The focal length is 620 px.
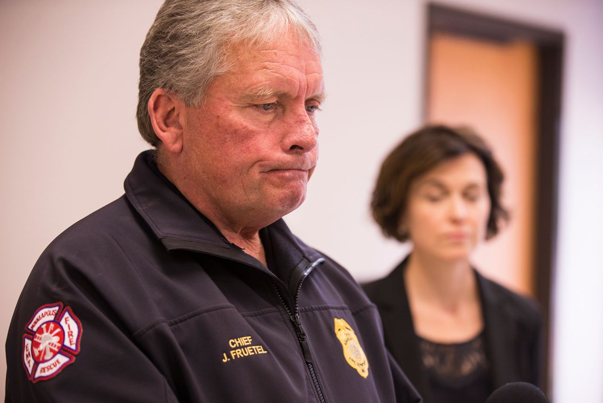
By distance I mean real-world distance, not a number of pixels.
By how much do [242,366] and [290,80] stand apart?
20.1 inches

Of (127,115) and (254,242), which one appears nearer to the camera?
(254,242)

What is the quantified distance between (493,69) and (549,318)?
1.57 metres

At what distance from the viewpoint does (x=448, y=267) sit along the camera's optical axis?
7.22 feet

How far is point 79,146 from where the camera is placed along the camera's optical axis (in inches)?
72.5

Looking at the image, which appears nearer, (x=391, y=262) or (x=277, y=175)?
(x=277, y=175)

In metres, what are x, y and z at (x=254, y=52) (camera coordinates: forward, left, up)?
(1.12, 0.09, 0.27)

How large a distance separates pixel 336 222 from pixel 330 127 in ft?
1.42

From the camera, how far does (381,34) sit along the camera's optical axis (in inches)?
117

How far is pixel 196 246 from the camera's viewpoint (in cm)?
108

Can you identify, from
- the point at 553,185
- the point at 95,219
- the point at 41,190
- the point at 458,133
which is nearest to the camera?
the point at 95,219

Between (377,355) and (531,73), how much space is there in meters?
3.05

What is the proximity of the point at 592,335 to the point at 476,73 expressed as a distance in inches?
75.2

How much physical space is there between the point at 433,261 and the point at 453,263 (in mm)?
70

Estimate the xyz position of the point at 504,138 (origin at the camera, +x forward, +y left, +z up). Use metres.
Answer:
(3.80, -1.24, 0.38)

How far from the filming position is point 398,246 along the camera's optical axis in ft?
10.1

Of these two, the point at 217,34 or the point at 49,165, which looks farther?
the point at 49,165

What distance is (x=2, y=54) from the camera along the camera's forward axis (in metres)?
1.54

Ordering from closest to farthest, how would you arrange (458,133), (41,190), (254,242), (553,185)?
(254,242), (41,190), (458,133), (553,185)

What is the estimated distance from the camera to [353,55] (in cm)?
288

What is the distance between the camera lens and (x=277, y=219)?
4.06ft

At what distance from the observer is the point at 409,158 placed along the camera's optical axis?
2.18 m

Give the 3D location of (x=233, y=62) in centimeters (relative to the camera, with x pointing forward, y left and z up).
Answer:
(112, 12, 25)
